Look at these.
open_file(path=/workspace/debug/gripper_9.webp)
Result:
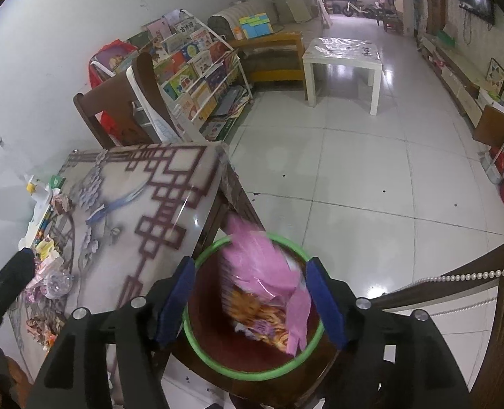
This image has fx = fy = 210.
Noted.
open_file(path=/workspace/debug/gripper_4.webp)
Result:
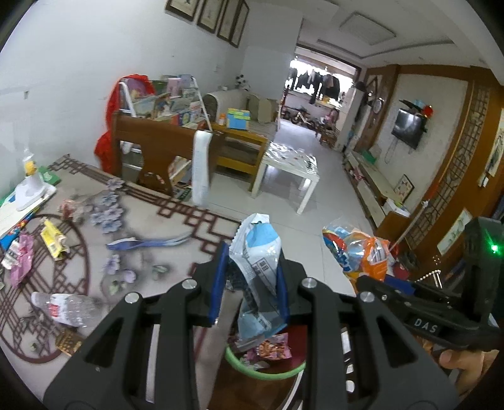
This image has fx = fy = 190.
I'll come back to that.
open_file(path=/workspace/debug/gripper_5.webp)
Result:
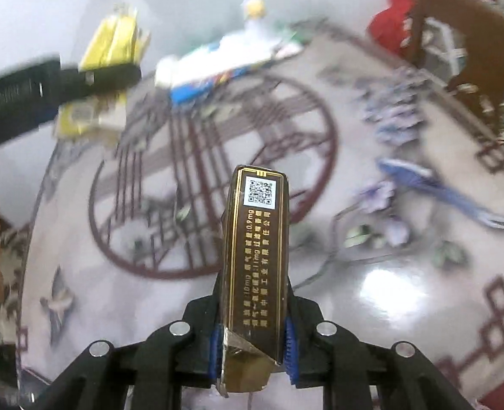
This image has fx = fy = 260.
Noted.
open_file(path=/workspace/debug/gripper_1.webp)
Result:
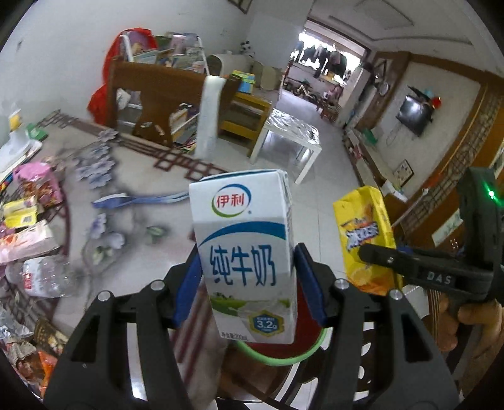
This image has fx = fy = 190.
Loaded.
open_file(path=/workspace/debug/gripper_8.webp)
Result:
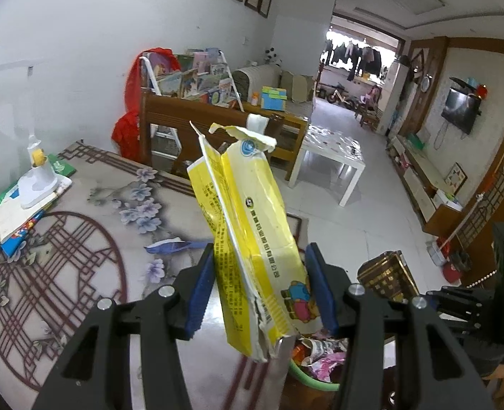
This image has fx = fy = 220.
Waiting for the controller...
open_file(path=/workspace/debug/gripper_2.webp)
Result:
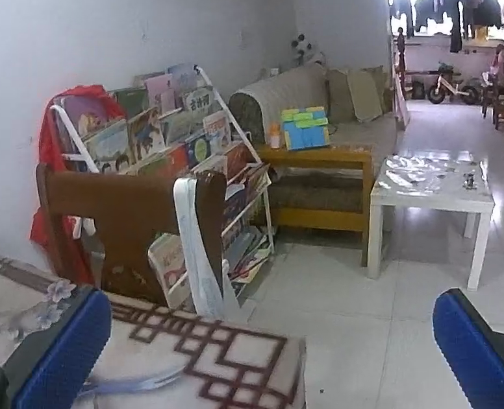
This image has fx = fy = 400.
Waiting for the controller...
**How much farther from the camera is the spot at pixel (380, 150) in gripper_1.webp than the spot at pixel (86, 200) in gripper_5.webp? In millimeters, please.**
2198 mm

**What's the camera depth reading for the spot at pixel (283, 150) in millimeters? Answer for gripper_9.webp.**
~1373 mm

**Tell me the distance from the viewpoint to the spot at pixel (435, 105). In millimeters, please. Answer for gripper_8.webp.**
~2210 mm

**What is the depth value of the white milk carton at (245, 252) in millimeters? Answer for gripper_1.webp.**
~98 mm

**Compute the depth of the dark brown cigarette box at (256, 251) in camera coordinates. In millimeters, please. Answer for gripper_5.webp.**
~94 mm

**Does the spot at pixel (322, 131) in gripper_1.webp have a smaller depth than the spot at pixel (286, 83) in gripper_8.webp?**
nope

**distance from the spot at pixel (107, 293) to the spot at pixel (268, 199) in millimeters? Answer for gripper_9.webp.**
~997 mm

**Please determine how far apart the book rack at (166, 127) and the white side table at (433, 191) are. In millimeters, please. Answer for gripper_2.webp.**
~1154 mm

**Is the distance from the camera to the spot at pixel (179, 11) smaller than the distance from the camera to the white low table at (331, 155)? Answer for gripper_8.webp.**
yep

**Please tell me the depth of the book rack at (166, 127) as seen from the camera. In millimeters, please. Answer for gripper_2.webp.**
~1518 mm

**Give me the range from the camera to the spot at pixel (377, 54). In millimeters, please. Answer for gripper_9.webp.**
~1055 mm

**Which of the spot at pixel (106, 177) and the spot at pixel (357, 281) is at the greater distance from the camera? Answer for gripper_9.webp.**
the spot at pixel (357, 281)

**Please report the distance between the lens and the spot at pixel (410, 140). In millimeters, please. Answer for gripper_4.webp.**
~1907 mm

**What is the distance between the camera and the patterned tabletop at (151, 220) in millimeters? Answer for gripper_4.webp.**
~456 mm

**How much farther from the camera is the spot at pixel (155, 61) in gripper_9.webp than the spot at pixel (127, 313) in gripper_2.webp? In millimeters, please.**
351 mm

